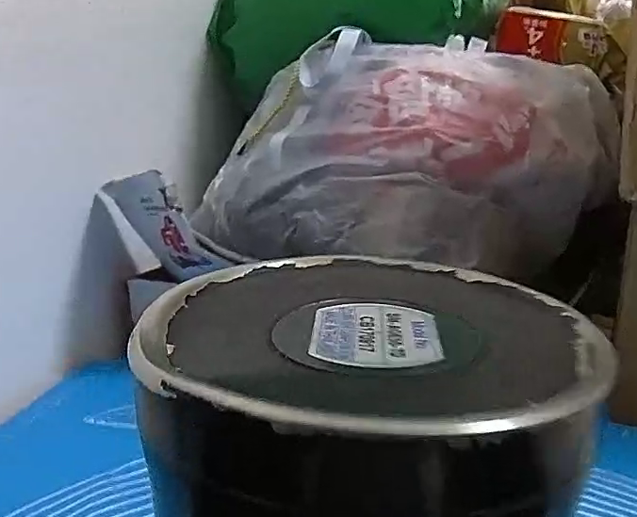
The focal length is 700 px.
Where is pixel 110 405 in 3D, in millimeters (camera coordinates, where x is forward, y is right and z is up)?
(512, -159, -106)

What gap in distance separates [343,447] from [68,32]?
1.836ft

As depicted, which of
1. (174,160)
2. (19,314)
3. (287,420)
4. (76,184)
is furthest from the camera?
(174,160)

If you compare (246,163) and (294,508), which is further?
(246,163)

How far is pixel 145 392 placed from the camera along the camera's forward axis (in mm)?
77

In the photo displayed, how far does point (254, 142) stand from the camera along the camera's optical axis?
0.682 m

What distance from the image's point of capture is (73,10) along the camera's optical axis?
0.540 meters

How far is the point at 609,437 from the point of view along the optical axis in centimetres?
46.9

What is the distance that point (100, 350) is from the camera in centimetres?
61.8

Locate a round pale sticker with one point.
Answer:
(379,333)

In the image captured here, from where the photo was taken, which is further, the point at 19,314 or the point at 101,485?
the point at 19,314

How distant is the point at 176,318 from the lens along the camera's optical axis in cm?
9.1

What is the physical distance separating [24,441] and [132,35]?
382mm

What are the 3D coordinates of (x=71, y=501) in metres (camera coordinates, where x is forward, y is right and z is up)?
(0.381, -0.149, -0.137)

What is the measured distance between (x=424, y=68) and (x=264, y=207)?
190mm

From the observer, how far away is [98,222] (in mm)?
612

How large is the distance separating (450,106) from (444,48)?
0.087m

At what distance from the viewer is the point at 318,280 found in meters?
0.107
